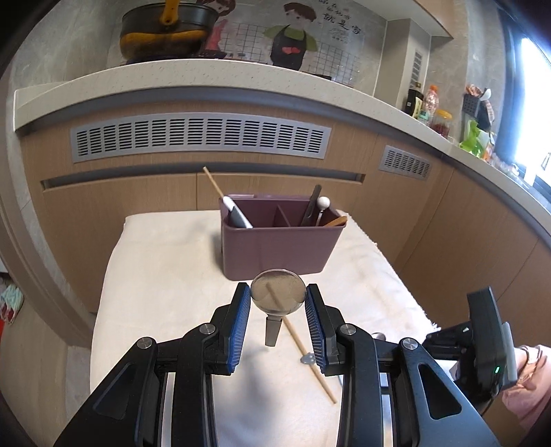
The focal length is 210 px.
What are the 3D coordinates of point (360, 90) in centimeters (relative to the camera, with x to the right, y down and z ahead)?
(45.7, -77.1, 89.5)

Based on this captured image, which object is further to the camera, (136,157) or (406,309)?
(136,157)

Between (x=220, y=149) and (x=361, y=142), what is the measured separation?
1.144 feet

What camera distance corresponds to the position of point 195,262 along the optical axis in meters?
0.335

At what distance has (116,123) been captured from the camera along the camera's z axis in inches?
11.15

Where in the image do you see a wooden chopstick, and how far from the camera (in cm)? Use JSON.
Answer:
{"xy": [302, 348], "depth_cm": 24.6}

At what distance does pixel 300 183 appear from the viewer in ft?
1.649

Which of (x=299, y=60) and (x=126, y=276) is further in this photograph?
(x=299, y=60)

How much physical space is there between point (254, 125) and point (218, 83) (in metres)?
0.118

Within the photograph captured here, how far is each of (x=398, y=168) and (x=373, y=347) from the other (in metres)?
0.658

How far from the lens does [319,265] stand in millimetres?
358

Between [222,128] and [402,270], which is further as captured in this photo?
[402,270]

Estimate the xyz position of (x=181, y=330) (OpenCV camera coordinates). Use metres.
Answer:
(-0.124, 0.128, 0.235)

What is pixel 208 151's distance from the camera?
391mm

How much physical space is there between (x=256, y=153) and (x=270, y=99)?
0.122 m

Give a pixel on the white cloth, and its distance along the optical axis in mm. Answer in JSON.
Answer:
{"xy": [165, 275], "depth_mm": 300}

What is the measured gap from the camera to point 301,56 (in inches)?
28.63

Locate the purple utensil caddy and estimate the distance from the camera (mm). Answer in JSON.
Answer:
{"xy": [276, 248], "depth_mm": 299}

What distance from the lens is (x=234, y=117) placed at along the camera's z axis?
365 mm

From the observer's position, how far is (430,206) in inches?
27.58

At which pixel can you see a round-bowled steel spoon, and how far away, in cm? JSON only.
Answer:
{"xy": [277, 292], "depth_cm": 12.3}

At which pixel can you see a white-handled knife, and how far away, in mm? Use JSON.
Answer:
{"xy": [236, 215], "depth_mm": 259}
